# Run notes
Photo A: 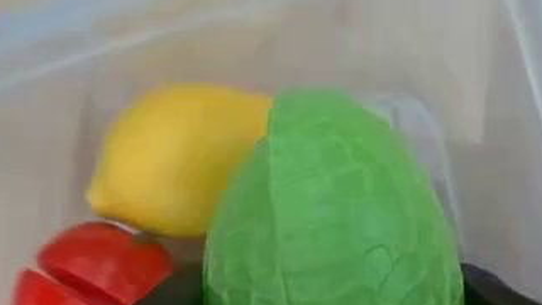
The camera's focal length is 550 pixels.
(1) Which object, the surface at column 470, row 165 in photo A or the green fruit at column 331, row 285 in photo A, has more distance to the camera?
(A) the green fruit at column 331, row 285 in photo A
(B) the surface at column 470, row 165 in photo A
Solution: (B)
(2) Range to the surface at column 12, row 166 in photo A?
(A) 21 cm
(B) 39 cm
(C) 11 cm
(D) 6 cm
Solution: (A)
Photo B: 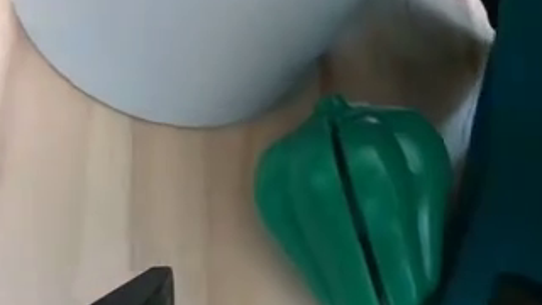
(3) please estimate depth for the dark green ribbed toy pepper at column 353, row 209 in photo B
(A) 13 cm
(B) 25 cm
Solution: (A)
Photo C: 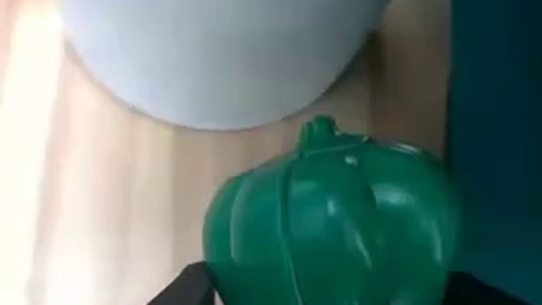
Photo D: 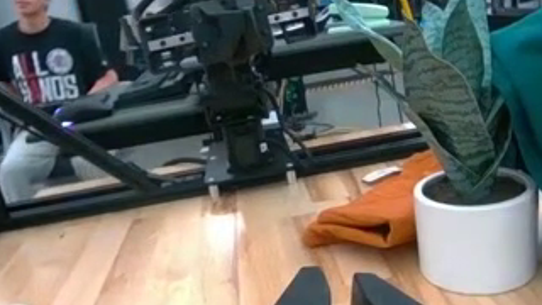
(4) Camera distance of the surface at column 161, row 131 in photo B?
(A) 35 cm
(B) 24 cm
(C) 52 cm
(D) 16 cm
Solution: (D)
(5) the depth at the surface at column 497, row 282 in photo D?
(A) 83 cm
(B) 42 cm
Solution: (B)
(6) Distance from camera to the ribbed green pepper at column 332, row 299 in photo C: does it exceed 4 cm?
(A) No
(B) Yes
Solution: (B)
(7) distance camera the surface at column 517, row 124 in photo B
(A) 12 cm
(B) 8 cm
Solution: (A)
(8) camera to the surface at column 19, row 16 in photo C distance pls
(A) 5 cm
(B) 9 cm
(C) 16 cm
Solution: (C)
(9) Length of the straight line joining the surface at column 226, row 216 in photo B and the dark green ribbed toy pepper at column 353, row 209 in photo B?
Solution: 4 cm.
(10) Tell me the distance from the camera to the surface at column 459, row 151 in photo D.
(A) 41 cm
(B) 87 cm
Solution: (A)
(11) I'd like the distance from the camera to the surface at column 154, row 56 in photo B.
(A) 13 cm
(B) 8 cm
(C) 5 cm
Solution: (A)
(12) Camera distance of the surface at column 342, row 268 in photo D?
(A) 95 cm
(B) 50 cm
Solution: (B)
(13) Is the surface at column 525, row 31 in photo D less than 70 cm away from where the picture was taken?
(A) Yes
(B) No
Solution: (A)
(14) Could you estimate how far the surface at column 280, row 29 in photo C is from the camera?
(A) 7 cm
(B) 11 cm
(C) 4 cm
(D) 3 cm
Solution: (B)
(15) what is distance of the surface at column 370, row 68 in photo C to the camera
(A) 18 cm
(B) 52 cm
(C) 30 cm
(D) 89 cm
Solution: (A)
